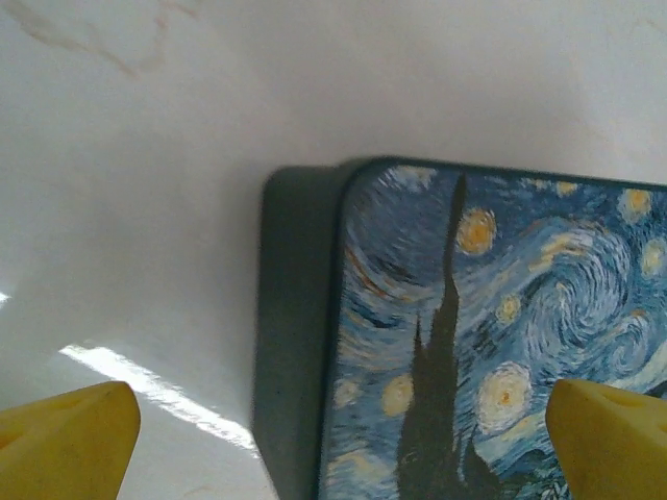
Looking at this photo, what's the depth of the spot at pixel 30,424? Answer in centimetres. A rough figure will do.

7 centimetres

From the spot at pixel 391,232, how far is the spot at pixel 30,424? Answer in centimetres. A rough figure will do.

8 centimetres

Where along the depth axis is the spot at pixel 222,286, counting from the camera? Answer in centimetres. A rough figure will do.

16 centimetres

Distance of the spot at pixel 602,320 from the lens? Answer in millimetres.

137 millimetres

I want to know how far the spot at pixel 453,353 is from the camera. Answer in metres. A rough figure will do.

0.11 metres

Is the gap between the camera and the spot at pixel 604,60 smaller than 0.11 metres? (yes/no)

no

